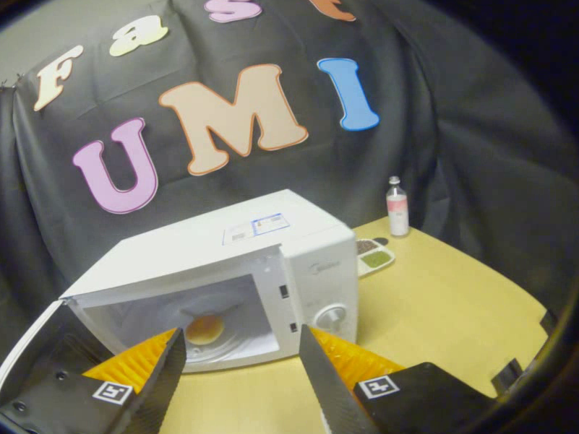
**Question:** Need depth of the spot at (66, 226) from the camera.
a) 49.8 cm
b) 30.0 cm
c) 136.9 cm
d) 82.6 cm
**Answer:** a

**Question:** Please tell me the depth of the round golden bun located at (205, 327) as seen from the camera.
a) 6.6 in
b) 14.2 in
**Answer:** b

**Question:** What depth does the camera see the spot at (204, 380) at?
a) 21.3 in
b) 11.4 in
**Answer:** b

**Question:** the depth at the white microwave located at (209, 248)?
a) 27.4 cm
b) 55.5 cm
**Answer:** a

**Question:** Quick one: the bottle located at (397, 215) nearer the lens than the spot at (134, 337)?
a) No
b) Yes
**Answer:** a

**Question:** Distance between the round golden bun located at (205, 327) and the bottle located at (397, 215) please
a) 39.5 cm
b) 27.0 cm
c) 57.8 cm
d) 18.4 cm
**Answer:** c

